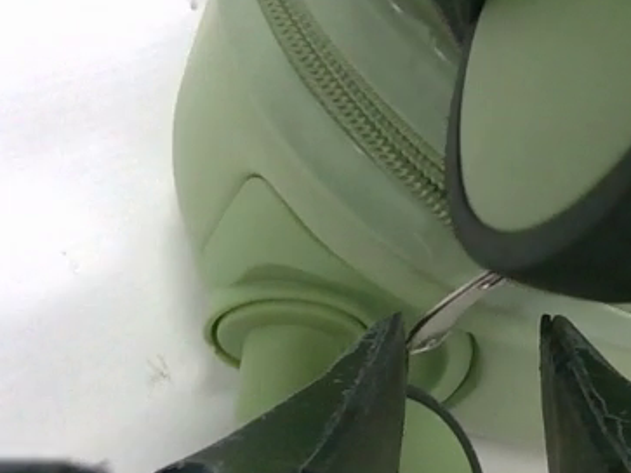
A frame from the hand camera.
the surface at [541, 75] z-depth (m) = 0.061
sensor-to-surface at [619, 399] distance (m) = 0.091
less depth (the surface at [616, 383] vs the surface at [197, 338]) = surface at [616, 383]
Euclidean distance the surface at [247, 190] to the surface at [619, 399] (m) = 0.106
